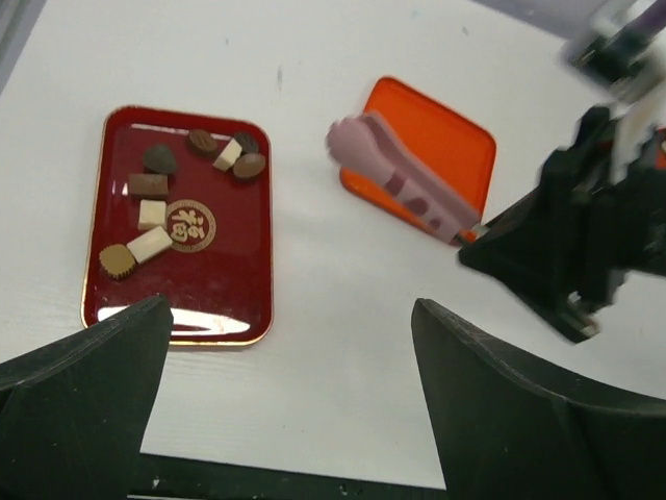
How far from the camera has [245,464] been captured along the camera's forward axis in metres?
0.39

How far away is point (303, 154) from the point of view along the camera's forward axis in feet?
1.70

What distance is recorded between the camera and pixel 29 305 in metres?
0.37

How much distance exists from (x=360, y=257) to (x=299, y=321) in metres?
0.10

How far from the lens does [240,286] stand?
44.0cm

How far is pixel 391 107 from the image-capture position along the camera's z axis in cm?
58.5

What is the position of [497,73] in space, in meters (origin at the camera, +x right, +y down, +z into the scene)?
(0.245, -0.263, 0.687)

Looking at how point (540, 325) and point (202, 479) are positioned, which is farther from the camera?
point (540, 325)

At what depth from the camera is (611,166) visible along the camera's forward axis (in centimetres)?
22.0

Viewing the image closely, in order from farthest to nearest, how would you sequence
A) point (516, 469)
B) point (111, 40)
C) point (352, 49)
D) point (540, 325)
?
point (352, 49) > point (540, 325) > point (111, 40) > point (516, 469)

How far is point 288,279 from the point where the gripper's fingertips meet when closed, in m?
0.32

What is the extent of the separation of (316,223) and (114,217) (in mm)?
205

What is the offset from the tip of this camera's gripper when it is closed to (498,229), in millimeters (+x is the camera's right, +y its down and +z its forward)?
(117, -31, 139)

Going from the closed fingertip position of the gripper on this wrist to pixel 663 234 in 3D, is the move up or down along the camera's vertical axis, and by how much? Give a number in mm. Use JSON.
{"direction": "up", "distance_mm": 25}

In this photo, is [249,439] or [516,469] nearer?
[516,469]

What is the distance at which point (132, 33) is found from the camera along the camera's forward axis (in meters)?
0.49

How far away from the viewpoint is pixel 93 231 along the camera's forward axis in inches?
15.58

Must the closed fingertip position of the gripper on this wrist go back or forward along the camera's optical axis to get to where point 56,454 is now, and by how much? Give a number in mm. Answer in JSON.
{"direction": "back", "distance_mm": 70}

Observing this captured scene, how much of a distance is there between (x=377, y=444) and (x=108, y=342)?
392 mm

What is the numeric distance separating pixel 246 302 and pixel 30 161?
24.4cm

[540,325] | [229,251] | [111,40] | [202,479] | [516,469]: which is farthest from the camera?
[540,325]

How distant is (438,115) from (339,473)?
0.45 meters

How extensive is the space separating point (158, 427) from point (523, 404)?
37.5cm

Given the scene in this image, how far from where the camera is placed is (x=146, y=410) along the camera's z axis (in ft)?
0.41

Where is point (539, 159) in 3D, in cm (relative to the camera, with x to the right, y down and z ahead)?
(29.1, -12.7, 65.5)

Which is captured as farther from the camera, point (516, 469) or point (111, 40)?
point (111, 40)

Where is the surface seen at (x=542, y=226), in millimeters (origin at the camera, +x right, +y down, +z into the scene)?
(114, -13, 252)
